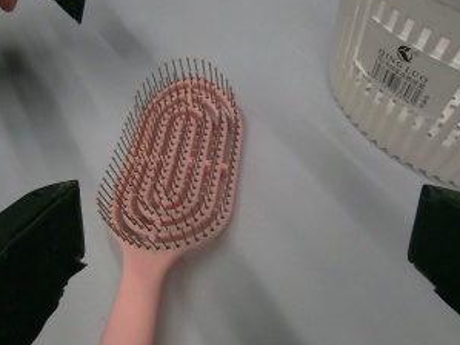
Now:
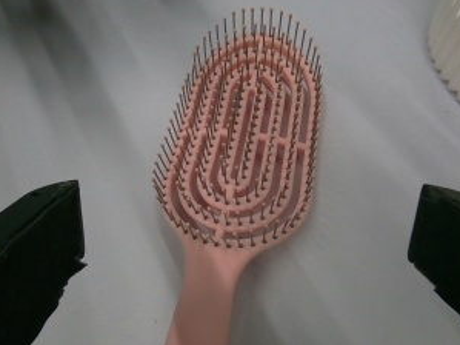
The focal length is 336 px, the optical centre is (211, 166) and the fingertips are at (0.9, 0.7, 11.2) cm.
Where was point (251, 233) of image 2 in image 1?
[178, 237]
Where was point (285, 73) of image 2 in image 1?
[211, 108]
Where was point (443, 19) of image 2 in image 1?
[336, 69]
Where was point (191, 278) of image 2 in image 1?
[127, 275]
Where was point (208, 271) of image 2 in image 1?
[140, 269]
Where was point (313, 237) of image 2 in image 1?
[233, 240]
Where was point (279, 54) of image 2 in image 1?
[206, 94]
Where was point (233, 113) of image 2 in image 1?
[168, 142]
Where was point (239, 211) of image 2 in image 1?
[169, 221]
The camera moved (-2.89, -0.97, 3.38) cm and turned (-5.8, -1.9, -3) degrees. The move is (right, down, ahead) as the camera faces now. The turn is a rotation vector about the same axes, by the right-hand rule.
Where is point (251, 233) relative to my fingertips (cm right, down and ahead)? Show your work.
Match in image 1: (178, 237)
Lens distortion: small
With the camera's turn undone = (178, 237) rotated by (5.8, 1.9, 3) degrees = (187, 200)
Parallax in x = 187 - 251 = -64 px
Pixels from centre = 187 - 211 = -24 px
Depth = (focal length × move right - pixels from centre × move ahead) / parallax = (336 × (-2.89) - (-24) × 3.38) / (-64) = (-971.04 - (-81.12)) / (-64) = -889.92 / (-64) = 13.9 cm
Right of the camera = (x - centre x) × depth / focal length = (251 - 211) × 13.9 / 336 = 1.7 cm
Down from the camera = (y - centre y) × depth / focal length = (233 - 166) × 13.9 / 336 = 2.8 cm
From the fingertips = (right, down, depth) - fingertips = (1.7, 2.8, 13.9) - (0.9, 0.7, 11.2) = (0.8, 2.1, 2.7) cm
Is that point where the fingertips would close? no
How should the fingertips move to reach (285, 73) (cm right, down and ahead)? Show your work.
Match in image 1: (211, 108)
Lens distortion: small
With the camera's turn undone = (211, 108) rotated by (5.8, 1.9, 3) degrees = (226, 73)
Parallax in x = 226 - 285 = -59 px
Pixels from centre = 226 - 211 = 15 px
Depth = (focal length × move right - pixels from centre × move ahead) / parallax = (336 × (-2.89) - 15 × 3.38) / (-59) = (-971.04 - 50.7) / (-59) = -1021.74 / (-59) = 17.3 cm
Right of the camera = (x - centre x) × depth / focal length = (285 - 211) × 17.3 / 336 = 3.8 cm
Down from the camera = (y - centre y) × depth / focal length = (73 - 166) × 17.3 / 336 = -4.8 cm
From the fingertips = (right, down, depth) - fingertips = (3.8, -4.8, 17.3) - (0.9, 0.7, 11.2) = (2.9, -5.5, 6.1) cm
Is that point where the fingertips would close? no
